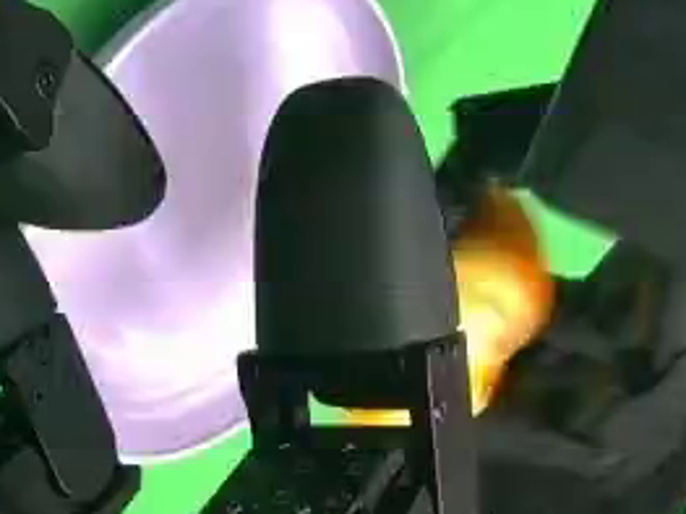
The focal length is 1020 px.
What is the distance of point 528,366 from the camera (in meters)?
0.251

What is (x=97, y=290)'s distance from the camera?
31.6 cm

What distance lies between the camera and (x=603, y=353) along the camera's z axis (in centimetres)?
23.9

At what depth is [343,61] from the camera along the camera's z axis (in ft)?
1.169

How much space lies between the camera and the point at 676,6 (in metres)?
0.188

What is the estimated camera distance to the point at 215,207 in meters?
0.347

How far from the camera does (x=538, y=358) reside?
249 millimetres
